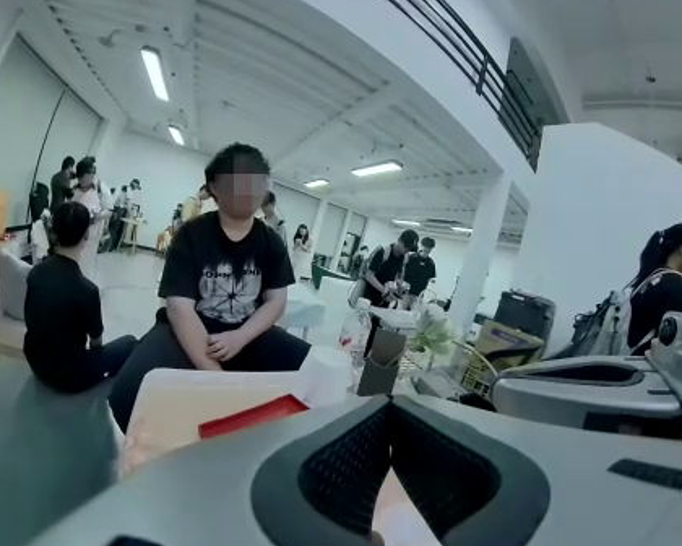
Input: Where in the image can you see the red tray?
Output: (252, 416)
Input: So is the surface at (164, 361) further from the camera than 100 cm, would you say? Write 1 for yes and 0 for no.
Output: 0
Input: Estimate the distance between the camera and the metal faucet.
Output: I can't spot any metal faucet.
